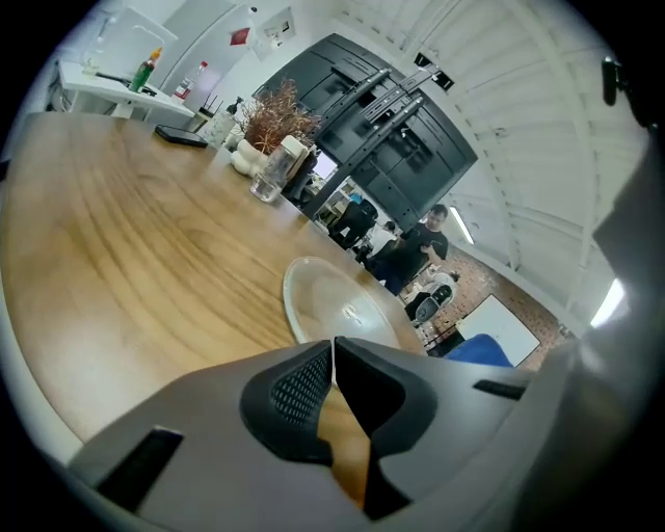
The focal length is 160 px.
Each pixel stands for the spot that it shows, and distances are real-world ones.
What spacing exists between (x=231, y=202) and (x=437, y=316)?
4.363 metres

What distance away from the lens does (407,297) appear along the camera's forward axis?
3692mm

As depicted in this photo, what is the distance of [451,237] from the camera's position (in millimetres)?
3724

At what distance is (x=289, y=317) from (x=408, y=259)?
1.590 metres

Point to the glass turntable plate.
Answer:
(338,307)

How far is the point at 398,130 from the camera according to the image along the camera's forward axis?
0.559 metres

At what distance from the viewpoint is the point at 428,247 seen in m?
1.393

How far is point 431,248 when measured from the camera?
55.21 inches

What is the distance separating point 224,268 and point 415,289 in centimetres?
423.8

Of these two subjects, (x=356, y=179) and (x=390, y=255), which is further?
(x=390, y=255)

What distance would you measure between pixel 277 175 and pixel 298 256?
0.655 feet

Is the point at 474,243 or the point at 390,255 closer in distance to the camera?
the point at 390,255

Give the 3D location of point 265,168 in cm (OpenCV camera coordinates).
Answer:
(-15.7, -22.1, 31.0)

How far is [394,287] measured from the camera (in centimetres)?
161.0

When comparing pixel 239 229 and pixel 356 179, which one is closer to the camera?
pixel 239 229

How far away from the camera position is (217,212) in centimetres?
19.6

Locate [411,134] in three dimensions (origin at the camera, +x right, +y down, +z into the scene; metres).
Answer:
(0.378, -0.633, 0.582)

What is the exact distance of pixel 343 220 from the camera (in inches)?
97.95
